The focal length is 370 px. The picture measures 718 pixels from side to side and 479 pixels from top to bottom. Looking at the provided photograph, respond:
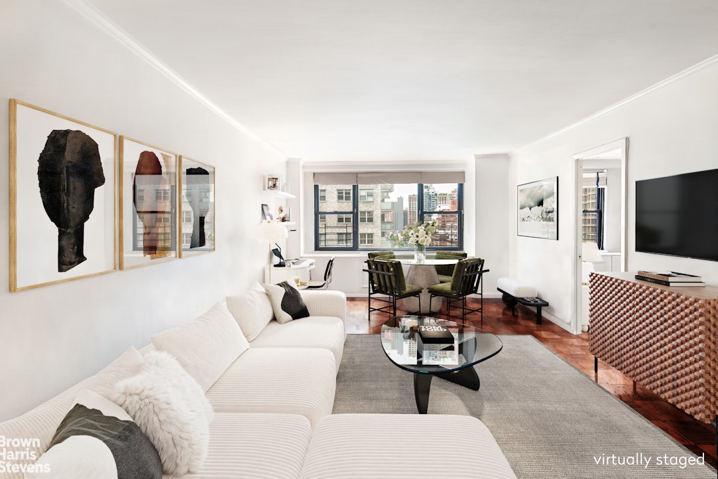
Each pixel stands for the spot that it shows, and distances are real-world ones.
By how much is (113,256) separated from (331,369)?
5.10 feet

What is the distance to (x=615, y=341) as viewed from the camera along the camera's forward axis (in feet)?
10.4

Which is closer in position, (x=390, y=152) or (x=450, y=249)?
(x=390, y=152)

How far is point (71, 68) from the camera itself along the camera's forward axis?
73.4 inches

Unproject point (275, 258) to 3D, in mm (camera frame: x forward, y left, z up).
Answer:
(5789, 1306, -295)

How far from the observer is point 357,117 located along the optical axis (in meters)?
4.01

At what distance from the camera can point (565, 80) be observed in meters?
3.02

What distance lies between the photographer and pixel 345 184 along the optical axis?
7184 millimetres

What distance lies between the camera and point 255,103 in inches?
140

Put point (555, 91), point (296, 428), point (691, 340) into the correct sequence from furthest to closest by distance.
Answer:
point (555, 91)
point (691, 340)
point (296, 428)

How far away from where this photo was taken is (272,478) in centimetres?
146

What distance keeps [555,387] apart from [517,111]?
8.96 feet

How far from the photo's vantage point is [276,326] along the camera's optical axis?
3424 millimetres

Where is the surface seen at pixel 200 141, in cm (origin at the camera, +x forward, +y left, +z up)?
(338, 144, 89)

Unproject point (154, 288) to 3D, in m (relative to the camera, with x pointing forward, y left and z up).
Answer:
(2.60, 1.44, -0.35)

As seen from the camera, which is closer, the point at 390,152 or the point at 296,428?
the point at 296,428

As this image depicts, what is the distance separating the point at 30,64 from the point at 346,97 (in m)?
2.25

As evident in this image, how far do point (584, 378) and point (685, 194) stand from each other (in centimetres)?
177

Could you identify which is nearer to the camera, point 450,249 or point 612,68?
point 612,68

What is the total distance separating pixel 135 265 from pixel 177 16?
1.49 meters

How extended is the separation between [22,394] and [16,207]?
0.80 m

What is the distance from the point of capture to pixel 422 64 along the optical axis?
2688mm

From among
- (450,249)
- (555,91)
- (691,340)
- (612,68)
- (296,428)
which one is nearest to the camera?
(296,428)
